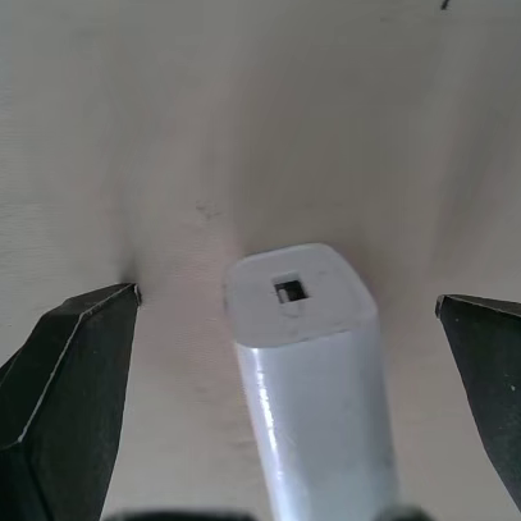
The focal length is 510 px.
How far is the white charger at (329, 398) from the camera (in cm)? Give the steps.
Real span ≈ 2.2 cm
Endpoints: (251, 416), (384, 387)
Span in pixels = √((384 − 251)² + (416 − 387)²) = 136 px
Distance from the camera = focal length × real span ÷ span in pixels = 510 × 2.2 ÷ 136 = 8.2 cm
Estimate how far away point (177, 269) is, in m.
0.11
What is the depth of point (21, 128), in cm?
9.3
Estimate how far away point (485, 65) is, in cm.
9.9
